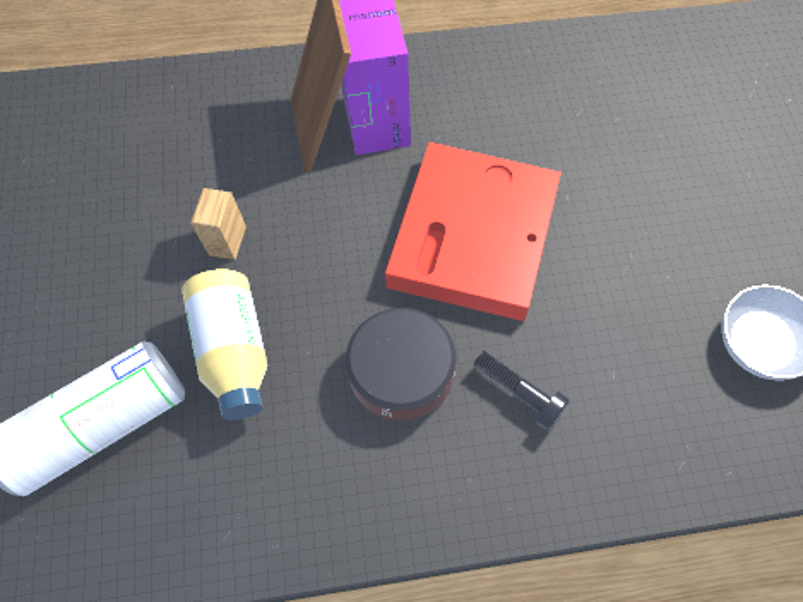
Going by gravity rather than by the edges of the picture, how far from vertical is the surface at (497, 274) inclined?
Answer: About 90 deg
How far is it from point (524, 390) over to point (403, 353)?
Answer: About 4 inches
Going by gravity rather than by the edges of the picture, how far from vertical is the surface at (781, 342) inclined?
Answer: About 90 deg
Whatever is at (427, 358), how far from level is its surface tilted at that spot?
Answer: About 0 deg
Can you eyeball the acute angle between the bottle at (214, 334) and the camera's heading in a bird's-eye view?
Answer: About 12 deg
